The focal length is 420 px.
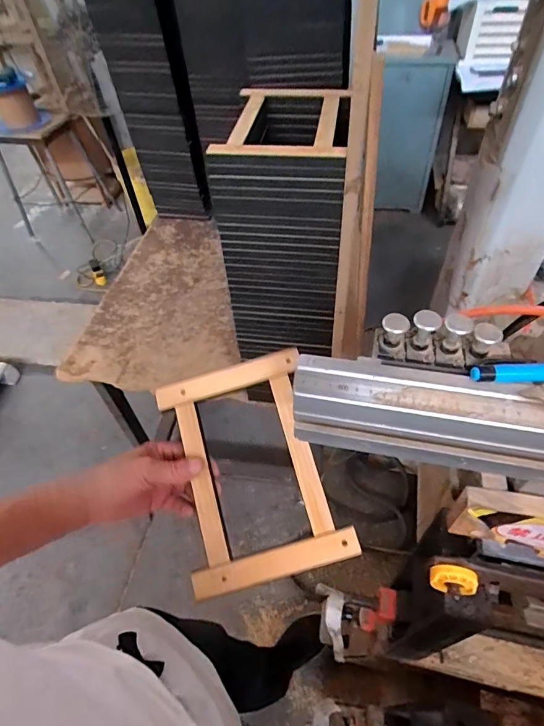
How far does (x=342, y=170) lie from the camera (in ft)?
1.786

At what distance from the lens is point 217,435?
77.20 inches

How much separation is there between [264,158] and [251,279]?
0.217m

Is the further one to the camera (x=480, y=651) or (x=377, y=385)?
(x=480, y=651)

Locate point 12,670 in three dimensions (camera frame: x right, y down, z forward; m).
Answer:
(-0.146, 0.173, 0.238)

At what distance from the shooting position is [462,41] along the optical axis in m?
2.223

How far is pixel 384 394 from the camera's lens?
0.310m

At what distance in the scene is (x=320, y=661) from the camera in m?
1.240

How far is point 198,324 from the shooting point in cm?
121.9

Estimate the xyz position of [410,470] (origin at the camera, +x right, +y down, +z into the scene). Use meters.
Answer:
(0.526, 0.408, 1.609)

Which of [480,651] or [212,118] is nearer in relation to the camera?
[480,651]

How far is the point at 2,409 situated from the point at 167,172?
1445 millimetres

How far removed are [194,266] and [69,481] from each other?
1069mm

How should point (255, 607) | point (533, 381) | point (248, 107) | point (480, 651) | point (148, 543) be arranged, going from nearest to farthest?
1. point (533, 381)
2. point (248, 107)
3. point (480, 651)
4. point (255, 607)
5. point (148, 543)

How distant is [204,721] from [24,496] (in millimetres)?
276

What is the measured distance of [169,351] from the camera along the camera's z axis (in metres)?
1.192

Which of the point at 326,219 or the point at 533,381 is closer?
the point at 533,381

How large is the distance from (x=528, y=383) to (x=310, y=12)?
39.64 inches

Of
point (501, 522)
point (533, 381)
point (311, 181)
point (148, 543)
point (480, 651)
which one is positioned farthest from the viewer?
point (148, 543)

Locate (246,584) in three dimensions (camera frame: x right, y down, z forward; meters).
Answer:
(-0.026, 0.233, 0.445)

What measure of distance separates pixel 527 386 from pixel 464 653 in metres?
0.755

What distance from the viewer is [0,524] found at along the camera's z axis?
1.353 feet

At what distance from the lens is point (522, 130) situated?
2.219 ft
